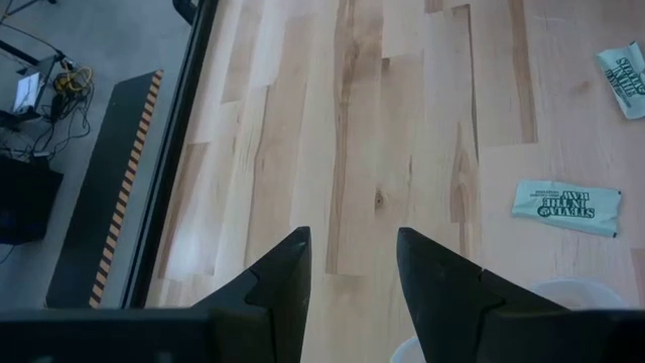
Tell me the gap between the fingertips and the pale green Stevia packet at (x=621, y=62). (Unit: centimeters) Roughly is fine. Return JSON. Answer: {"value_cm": 27}
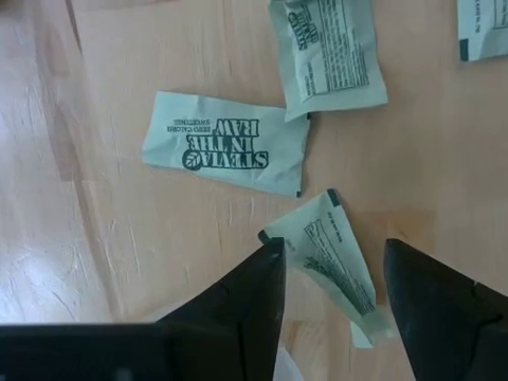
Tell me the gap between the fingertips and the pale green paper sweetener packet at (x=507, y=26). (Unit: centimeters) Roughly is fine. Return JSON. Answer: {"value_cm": 9}
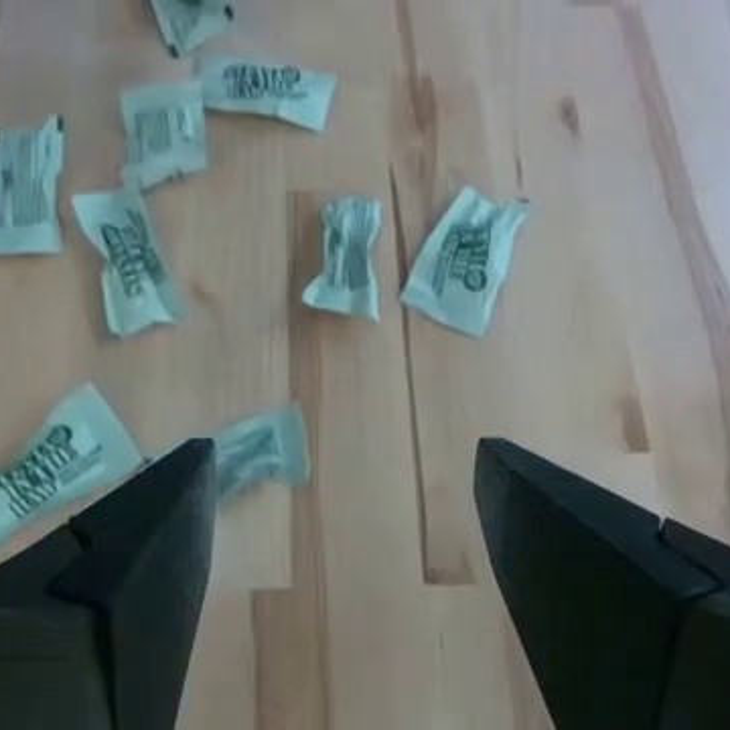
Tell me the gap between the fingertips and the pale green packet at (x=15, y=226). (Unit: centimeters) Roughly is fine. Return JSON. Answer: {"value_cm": 20}
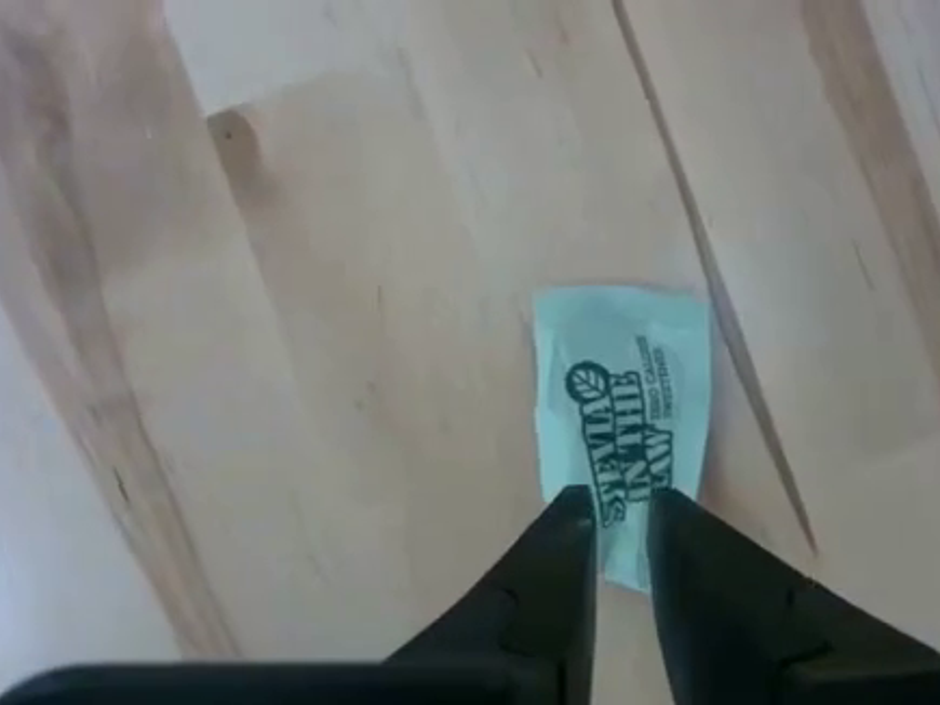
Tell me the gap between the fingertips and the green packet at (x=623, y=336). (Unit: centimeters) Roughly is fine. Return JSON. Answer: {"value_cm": 4}
